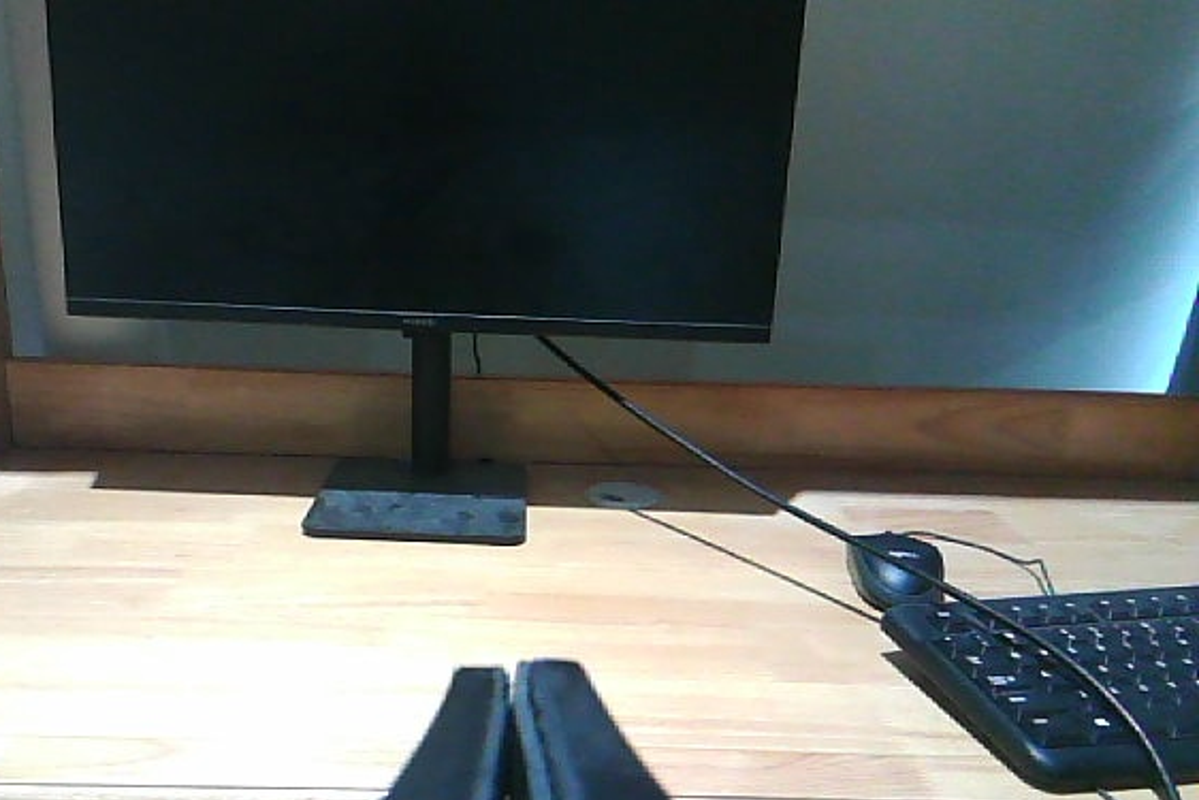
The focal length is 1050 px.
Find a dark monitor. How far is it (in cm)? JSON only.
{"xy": [421, 158], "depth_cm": 79.8}
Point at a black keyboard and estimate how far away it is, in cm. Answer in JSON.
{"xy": [1072, 681], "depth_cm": 60.0}
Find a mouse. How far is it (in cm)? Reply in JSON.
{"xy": [892, 574], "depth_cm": 75.5}
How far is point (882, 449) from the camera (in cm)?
106.9
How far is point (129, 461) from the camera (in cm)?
97.0
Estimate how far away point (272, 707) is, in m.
0.594
